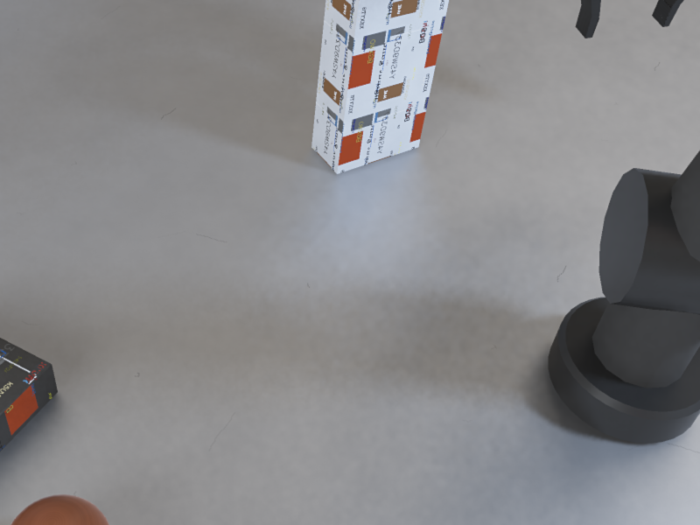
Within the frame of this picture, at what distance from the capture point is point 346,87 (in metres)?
0.695

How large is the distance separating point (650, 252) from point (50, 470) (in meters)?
0.380

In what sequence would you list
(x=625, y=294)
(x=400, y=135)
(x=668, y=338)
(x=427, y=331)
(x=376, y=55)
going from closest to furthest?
(x=625, y=294) < (x=668, y=338) < (x=427, y=331) < (x=376, y=55) < (x=400, y=135)

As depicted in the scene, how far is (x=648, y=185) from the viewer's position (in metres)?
0.499

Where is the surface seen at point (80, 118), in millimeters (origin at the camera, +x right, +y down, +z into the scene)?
(-243, -130, 774)

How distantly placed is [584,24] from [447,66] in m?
0.208

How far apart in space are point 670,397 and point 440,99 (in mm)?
404

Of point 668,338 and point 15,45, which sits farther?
point 15,45

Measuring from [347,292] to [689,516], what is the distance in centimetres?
28.2

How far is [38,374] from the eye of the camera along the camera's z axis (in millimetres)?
535

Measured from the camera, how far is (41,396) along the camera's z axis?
0.547 metres

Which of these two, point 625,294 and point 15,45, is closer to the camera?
point 625,294

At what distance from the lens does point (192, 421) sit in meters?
0.560

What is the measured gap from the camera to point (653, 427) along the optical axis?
0.569 meters

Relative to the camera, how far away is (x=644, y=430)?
1.875 ft

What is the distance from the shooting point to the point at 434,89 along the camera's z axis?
34.35 inches

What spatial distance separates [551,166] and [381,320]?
0.266 m

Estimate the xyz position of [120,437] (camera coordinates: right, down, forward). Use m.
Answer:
(-0.146, 0.111, 0.545)

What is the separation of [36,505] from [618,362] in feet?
1.219

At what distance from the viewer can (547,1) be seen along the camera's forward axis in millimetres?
1039

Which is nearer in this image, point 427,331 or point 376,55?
point 427,331

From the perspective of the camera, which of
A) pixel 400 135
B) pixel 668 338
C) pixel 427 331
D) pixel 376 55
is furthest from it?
pixel 400 135

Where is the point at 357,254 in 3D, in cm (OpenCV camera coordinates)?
(0.6, -0.7, 68.9)
